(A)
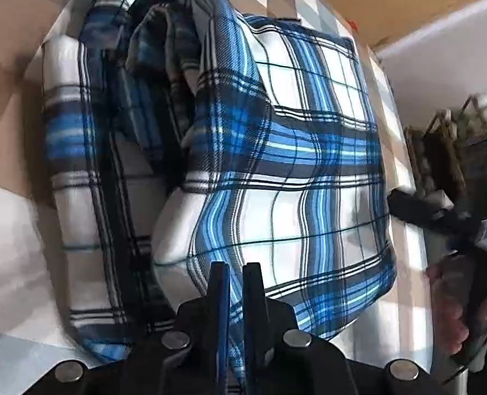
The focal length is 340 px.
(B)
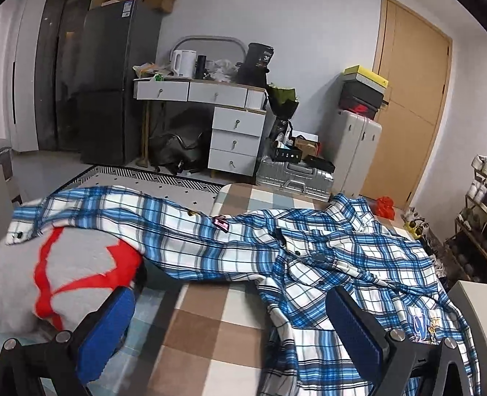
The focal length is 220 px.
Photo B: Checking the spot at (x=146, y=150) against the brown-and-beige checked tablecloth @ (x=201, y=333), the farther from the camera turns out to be the spot at (x=146, y=150).
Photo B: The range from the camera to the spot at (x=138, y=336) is 24.8 cm.
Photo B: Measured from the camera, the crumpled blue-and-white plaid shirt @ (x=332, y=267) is 39.3 cm away.
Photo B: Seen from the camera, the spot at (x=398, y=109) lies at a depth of 150.0 cm.
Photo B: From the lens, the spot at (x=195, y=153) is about 158.5 cm away.
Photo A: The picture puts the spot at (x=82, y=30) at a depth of 17.6 cm.
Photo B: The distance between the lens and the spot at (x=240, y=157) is 150.9 cm.
